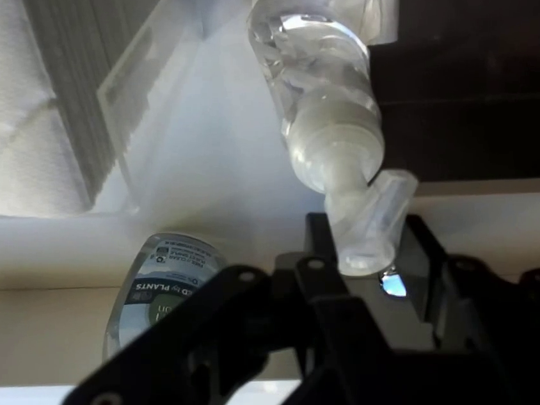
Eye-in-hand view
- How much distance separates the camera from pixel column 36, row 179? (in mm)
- 149 millimetres
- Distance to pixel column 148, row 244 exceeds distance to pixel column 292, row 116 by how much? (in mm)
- 194 millimetres
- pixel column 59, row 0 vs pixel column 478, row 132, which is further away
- pixel column 478, row 132
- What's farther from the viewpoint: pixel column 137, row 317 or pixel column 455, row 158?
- pixel column 455, row 158
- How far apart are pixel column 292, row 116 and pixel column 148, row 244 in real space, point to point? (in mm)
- 237 millimetres
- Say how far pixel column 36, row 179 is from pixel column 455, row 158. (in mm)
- 407 millimetres
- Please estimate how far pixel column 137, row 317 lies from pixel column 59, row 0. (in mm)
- 255 millimetres
